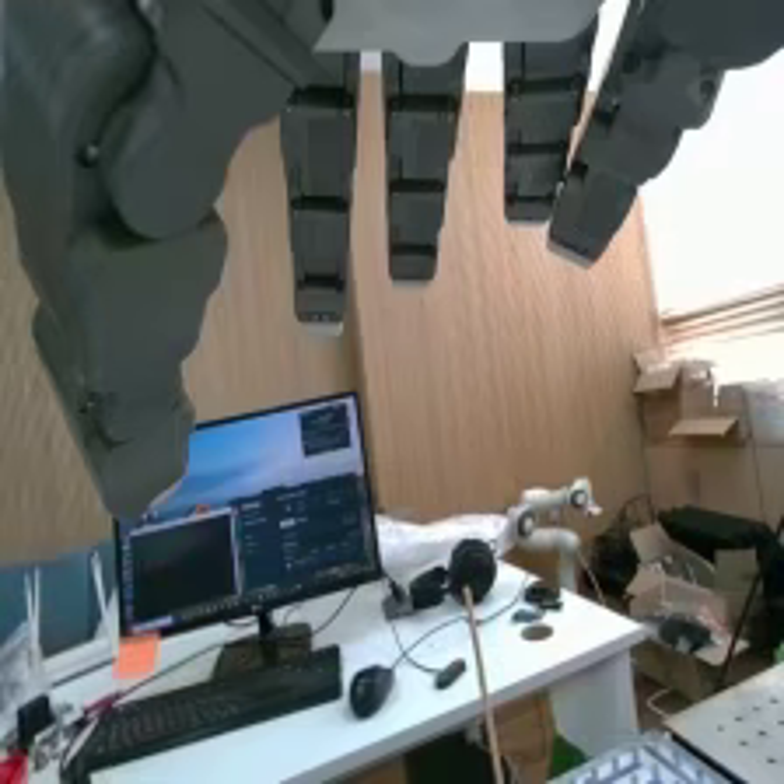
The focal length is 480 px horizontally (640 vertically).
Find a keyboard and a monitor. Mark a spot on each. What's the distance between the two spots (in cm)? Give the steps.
Keyboard: at (162, 722), depth ≈ 81.9 cm
Monitor: at (271, 509), depth ≈ 105.0 cm
Offset across the image ≈ 26.8 cm
Depth offset = 105.0 − 81.9 = 23.1 cm
Straight-line distance = √(offset across the image² + depth offset²) = √(26.8² + 23.1²) = 35.4 cm
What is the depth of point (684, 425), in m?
2.952
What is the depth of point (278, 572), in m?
1.030
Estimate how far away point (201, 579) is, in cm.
100.9
